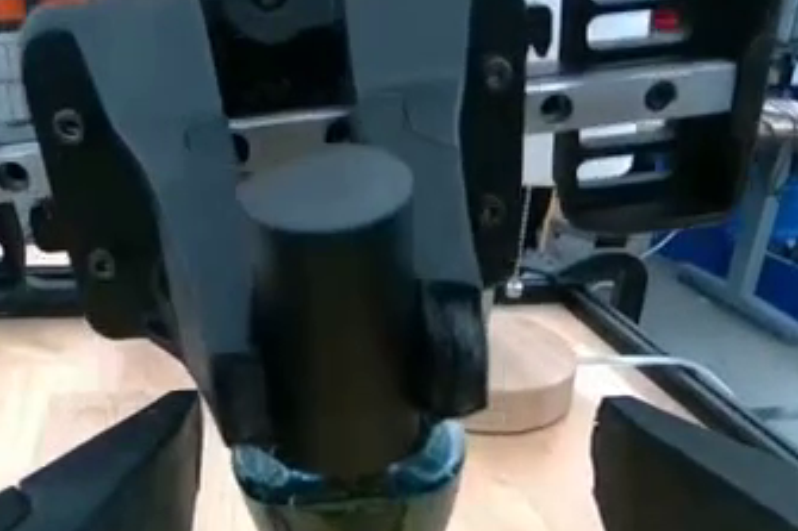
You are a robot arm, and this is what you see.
Input: How far away from the fingertips is the dark-capped nail polish bottle seen at (348,501)?
Output: 3 cm from the fingertips.
